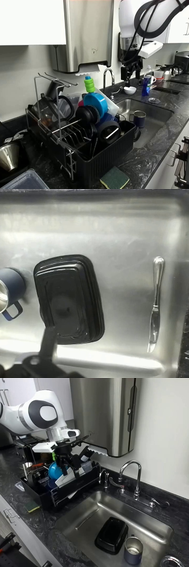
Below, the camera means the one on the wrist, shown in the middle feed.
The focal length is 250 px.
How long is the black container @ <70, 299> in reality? Around 21.5 centimeters.
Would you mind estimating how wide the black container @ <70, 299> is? Around 14.4 centimeters.
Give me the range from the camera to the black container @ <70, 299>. Around 57.8 centimeters.
